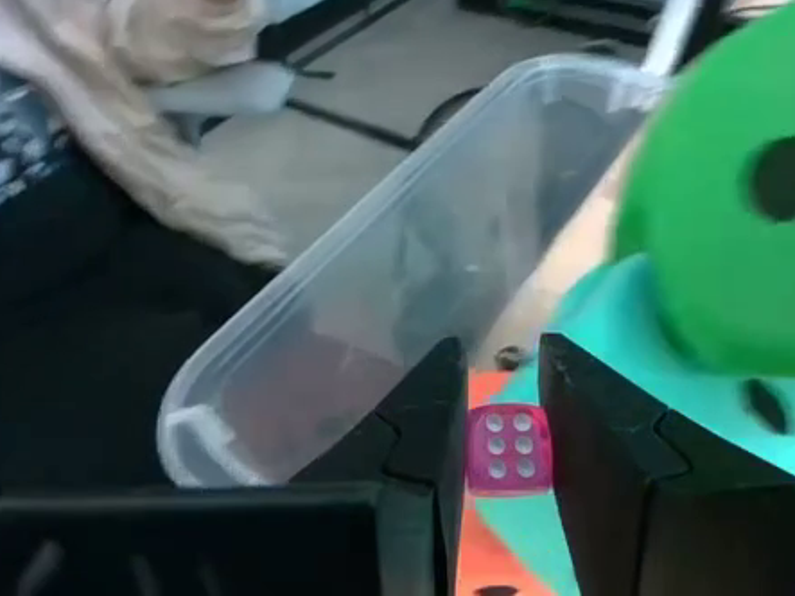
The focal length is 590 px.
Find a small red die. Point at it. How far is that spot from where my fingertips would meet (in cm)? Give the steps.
Where the fingertips would meet: at (513, 370), depth ≈ 10.9 cm
Small red die: at (506, 437), depth ≈ 9.2 cm
Forward = object depth - fingertip depth = 9.2 - 10.9 = -1.7 cm
Right of the fingertips ≈ -0.3 cm
Down from the fingertips ≈ 0.8 cm
Distance = √(forward² + right² + down²) = √((-1.7)² + (-0.3)² + 0.8²) = 1.9 cm
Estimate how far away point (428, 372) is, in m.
0.09
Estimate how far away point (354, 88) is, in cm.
217.8
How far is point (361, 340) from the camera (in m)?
0.24
